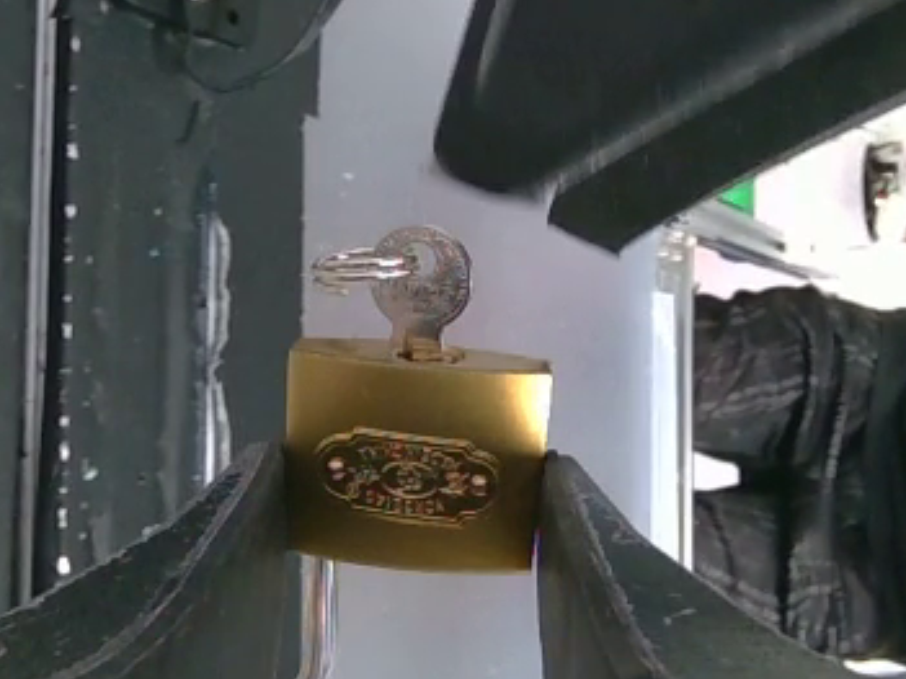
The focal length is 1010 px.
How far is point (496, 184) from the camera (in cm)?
11.8
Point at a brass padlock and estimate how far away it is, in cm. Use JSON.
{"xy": [416, 432], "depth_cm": 13.7}
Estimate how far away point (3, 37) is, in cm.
33.1
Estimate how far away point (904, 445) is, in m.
0.971
